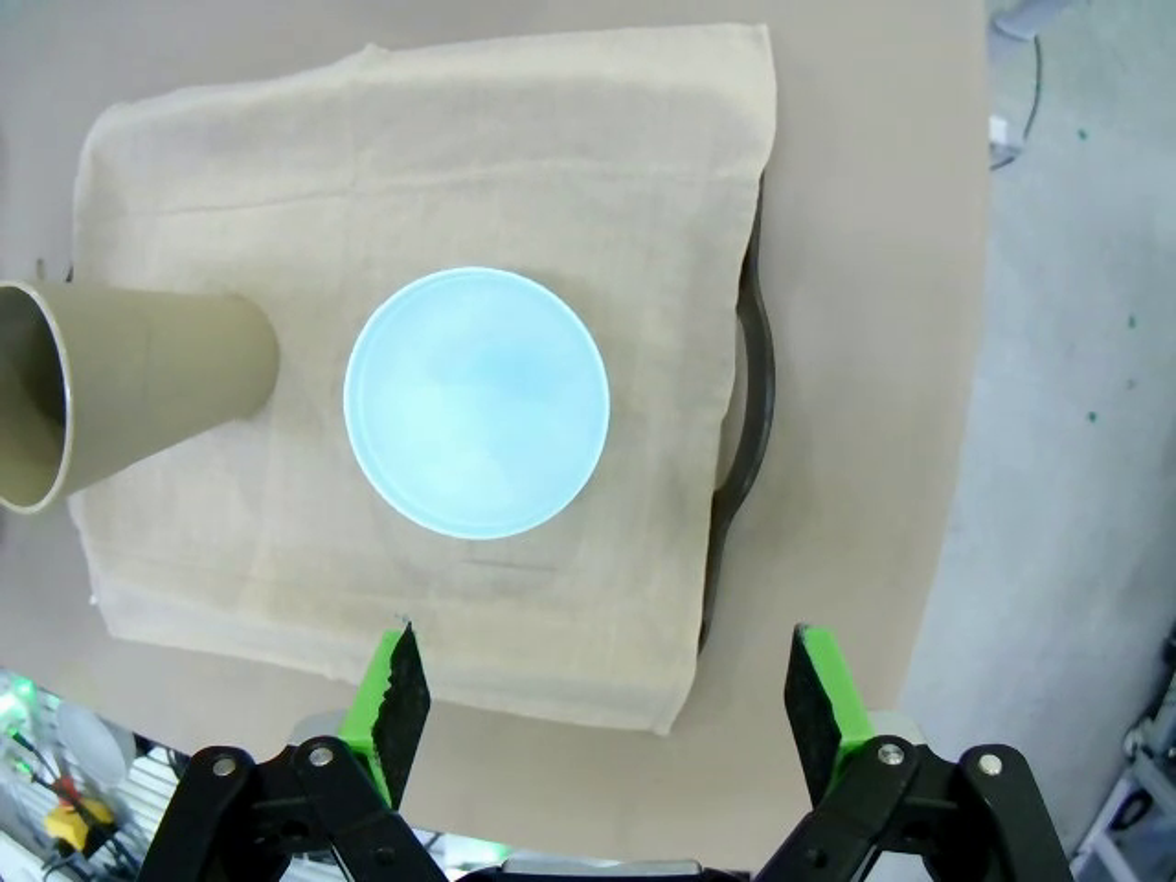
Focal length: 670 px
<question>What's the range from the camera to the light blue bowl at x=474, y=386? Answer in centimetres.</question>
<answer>27.3 cm</answer>
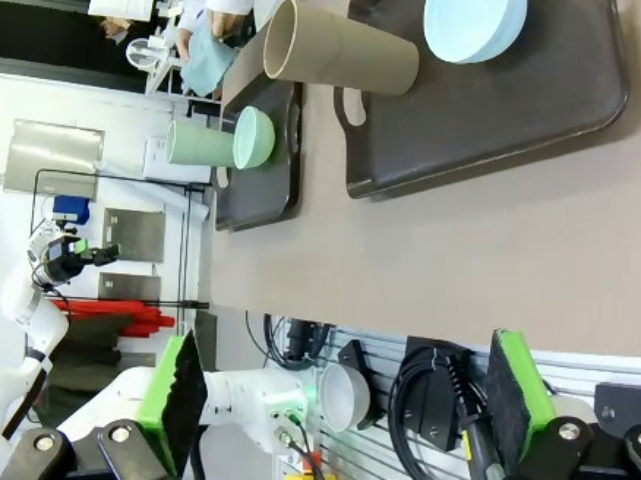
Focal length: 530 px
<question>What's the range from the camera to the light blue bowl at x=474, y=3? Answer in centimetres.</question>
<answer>44.2 cm</answer>
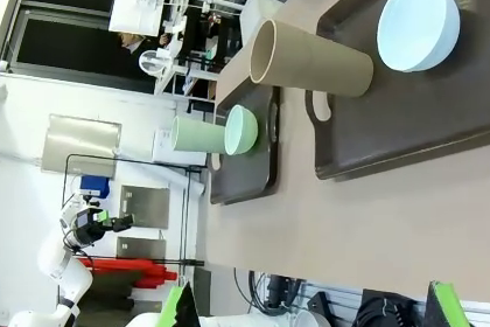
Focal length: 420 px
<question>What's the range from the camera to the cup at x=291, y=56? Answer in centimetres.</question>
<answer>51.7 cm</answer>
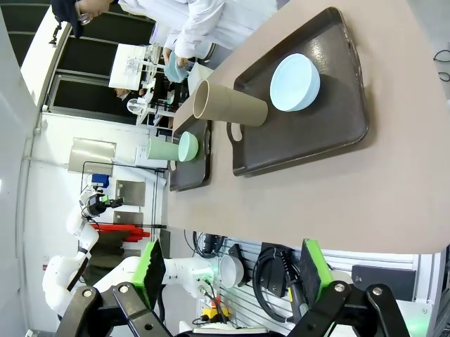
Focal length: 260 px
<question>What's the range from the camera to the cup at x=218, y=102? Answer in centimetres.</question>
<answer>51.6 cm</answer>
